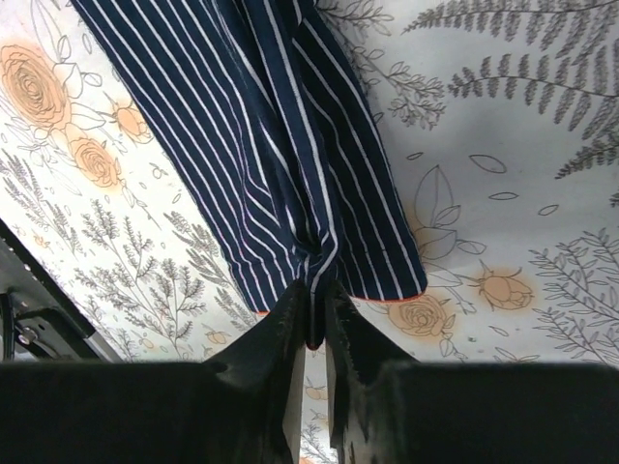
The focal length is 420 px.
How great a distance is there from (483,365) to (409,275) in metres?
0.128

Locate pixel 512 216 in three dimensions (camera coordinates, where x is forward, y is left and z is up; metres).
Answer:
(0.146, -0.072, 0.006)

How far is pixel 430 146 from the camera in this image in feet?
0.470

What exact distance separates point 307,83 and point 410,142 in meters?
0.041

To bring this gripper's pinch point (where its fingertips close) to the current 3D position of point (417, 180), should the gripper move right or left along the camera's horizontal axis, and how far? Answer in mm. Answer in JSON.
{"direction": "right", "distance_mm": 37}

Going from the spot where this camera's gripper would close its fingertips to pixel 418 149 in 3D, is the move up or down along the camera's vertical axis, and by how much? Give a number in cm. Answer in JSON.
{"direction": "up", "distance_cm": 4.9}

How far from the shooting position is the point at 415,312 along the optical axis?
187 millimetres

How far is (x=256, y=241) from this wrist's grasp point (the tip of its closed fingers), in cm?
4.2

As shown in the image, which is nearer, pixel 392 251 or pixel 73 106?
pixel 392 251

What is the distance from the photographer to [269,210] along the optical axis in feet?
0.538

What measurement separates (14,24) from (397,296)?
0.198m

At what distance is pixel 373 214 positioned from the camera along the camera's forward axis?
0.498 ft

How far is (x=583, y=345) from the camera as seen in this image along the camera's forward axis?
164mm

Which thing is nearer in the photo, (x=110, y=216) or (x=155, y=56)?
(x=155, y=56)

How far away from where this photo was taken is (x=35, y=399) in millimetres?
32

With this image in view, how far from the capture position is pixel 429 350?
196 mm

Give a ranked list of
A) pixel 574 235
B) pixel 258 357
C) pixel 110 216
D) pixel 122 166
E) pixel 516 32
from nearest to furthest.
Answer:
pixel 258 357 → pixel 516 32 → pixel 574 235 → pixel 122 166 → pixel 110 216

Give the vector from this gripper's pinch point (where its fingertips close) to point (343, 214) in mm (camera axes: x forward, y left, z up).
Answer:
(5, -11, 27)

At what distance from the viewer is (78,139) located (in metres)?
0.205

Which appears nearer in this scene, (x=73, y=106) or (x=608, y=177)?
(x=608, y=177)

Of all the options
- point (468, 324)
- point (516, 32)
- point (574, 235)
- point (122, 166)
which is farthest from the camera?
point (122, 166)

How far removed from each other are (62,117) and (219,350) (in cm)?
17.3

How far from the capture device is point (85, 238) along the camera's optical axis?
0.815 ft

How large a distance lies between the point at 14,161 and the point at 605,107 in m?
0.275

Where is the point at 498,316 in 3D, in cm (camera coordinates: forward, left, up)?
(17.1, -7.9, -3.5)

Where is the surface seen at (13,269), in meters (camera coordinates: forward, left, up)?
(0.301, 0.212, -0.027)
